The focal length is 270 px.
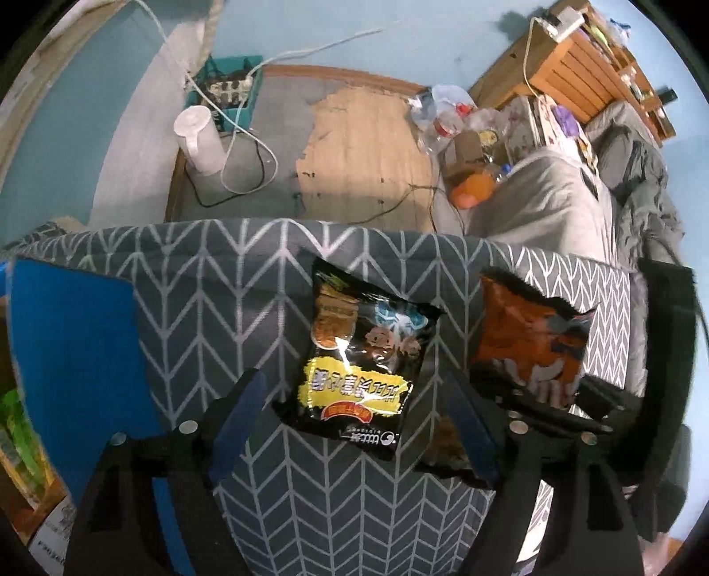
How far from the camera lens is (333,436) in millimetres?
143

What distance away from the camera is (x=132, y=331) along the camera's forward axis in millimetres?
132

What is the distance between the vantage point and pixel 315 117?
87.4cm

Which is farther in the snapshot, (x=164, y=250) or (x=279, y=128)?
(x=279, y=128)

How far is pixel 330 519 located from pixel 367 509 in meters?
0.030

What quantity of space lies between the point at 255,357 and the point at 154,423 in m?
0.091

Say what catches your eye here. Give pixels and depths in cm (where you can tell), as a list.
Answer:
- black packet (359,359): 14.4 cm
- grey zigzag cloth (199,310): 15.0 cm
- grey chevron bin (185,284): 14.9 cm
- blue box (75,328)

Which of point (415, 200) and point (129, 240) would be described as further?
point (415, 200)

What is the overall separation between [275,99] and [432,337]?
1.105 meters

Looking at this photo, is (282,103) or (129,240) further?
(282,103)

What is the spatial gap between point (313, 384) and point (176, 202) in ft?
3.030

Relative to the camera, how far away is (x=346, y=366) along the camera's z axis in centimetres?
14.2

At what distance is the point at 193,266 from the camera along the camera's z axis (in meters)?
0.150

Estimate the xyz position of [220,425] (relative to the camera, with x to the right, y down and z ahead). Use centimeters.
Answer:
(-4.2, 4.1, 7.3)

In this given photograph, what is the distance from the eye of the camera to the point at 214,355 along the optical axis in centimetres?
15.1

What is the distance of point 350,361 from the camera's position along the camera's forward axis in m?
0.143

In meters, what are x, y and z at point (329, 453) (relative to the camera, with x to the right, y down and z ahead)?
(-0.015, 0.106, 0.163)

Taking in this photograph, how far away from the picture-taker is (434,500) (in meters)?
0.178
